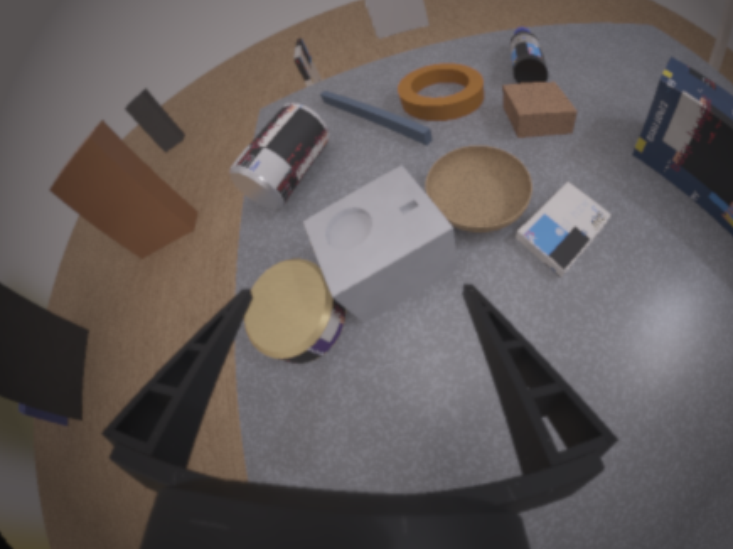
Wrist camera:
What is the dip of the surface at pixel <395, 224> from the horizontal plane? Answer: 0°
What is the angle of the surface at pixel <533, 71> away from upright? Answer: 1°
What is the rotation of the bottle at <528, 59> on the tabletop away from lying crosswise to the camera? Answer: 72°
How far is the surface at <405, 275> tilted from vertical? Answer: 0°
